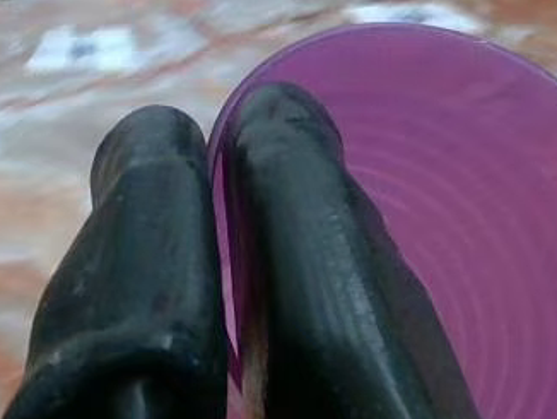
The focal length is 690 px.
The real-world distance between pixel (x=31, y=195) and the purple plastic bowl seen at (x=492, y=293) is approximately 324 mm.
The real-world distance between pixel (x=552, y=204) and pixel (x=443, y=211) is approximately 18 mm.
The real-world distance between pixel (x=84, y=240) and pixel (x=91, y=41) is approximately 622 mm.
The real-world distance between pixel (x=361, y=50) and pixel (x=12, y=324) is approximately 238 mm.
